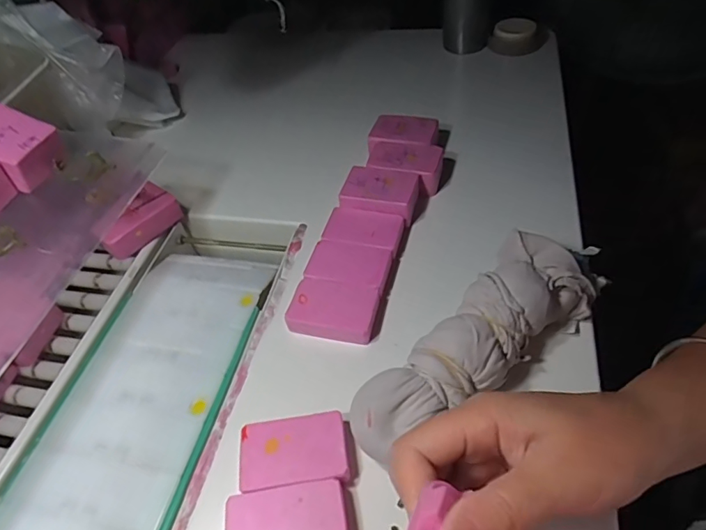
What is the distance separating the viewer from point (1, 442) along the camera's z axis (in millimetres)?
359

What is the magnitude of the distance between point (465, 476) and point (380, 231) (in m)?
0.238

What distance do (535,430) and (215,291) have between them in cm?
29.5

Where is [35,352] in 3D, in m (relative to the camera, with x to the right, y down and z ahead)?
(-0.258, 0.071, 0.397)

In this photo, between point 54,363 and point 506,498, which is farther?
point 54,363

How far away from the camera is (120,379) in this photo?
371 millimetres

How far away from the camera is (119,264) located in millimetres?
468

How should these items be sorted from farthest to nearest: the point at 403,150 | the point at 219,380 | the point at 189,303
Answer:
1. the point at 403,150
2. the point at 189,303
3. the point at 219,380

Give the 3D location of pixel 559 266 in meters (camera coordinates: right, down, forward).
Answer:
(0.151, 0.001, 0.355)

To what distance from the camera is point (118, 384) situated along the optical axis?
1.207 feet

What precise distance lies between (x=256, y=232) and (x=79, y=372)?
0.669 feet

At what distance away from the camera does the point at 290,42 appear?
2.829 feet

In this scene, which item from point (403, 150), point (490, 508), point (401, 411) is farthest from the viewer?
point (403, 150)

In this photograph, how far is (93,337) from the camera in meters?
0.407

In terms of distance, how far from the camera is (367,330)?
373 mm

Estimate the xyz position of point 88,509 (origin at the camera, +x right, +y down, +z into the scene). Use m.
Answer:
(-0.168, 0.155, 0.309)

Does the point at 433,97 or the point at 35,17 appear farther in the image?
the point at 433,97

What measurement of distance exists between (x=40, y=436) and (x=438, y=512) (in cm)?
30.3

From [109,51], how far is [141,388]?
13.83 inches

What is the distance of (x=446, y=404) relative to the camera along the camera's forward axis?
0.301 metres

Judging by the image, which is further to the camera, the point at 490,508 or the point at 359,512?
the point at 359,512

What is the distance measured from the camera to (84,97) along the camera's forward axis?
52.0 cm

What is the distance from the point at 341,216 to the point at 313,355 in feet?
0.450
